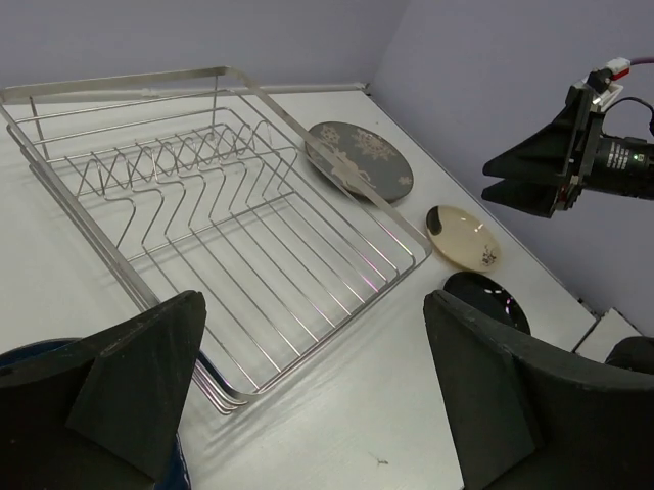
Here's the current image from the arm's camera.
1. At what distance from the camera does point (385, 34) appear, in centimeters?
91.5 cm
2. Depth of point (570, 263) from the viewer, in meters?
0.784 m
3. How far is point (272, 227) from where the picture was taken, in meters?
0.564 m
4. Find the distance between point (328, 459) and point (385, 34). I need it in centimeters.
88.8 cm
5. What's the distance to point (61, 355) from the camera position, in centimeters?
8.4 cm
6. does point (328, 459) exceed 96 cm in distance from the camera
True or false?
false
